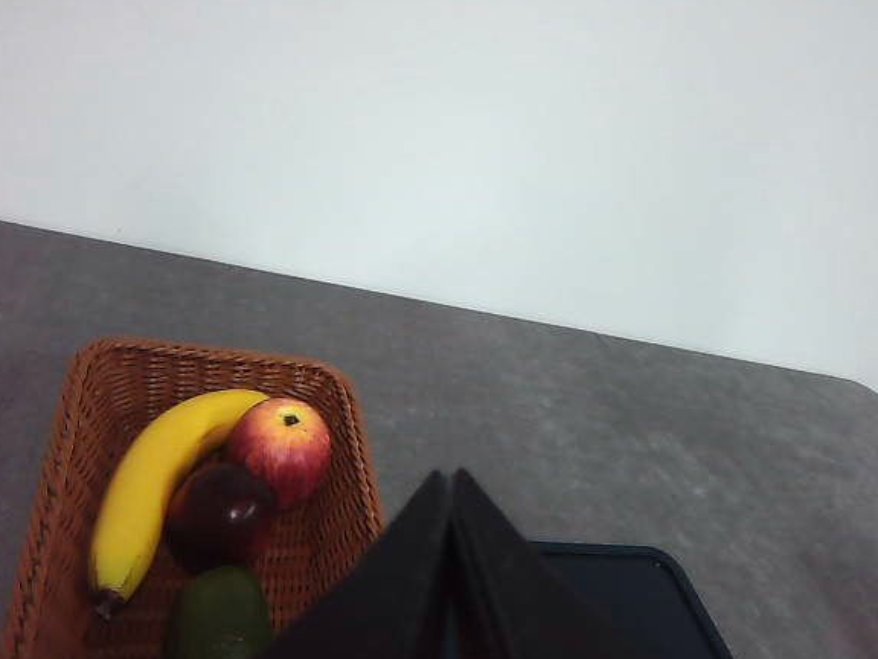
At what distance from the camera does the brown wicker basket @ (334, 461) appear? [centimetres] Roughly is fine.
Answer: About 51 centimetres
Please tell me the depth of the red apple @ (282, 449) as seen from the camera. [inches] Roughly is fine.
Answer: About 18 inches
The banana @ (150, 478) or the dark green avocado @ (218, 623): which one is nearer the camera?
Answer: The dark green avocado
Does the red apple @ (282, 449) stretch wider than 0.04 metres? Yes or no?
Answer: Yes
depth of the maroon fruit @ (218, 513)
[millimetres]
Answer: About 408 millimetres
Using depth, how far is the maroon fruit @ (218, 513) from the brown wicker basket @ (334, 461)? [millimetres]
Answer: About 110 millimetres
